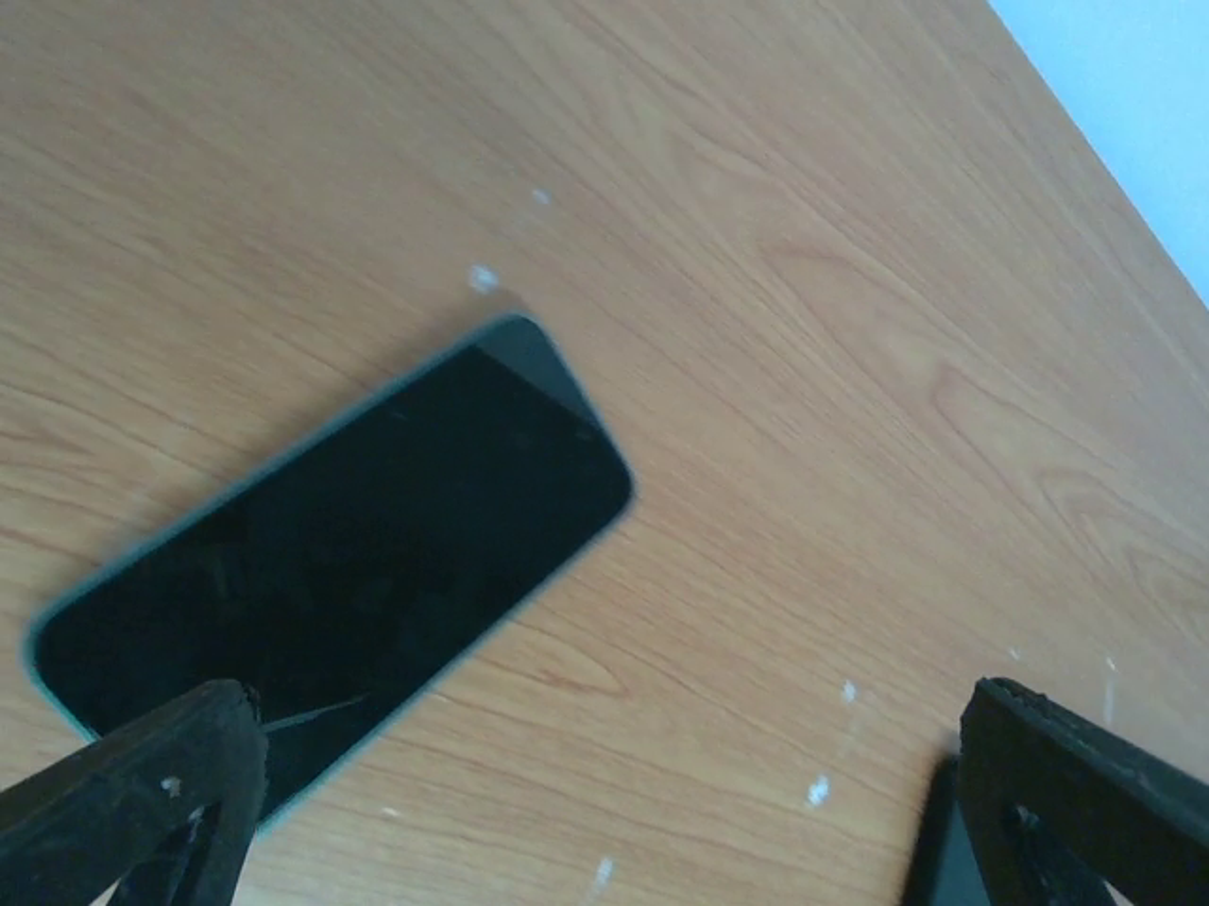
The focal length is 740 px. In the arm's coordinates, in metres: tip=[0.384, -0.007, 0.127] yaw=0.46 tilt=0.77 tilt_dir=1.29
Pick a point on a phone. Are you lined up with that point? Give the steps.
Phone: pixel (333, 584)
Spot straight below the gripper: (375, 631)
Gap right in the picture: about -0.011 m
Gap up in the picture: about 0.012 m
Picture right, in the arm's axes = (cos(yaw), sin(yaw)) = (cos(0.46), sin(0.46)) = (0.896, 0.444)
Picture up, in the arm's axes = (-sin(yaw), cos(yaw)) = (-0.444, 0.896)
Move = gap right * picture right + gap up * picture up = -0.011 * (0.896, 0.444) + 0.012 * (-0.444, 0.896) = (-0.015, 0.006) m
Goal = tip + move = (0.384, -0.007) + (-0.015, 0.006) = (0.369, -0.001) m
Distance to move = sqrt((-0.015)^2 + 0.006^2) = 0.016 m
Lined up (within 0.02 m)? 0.016 < 0.02, so yes
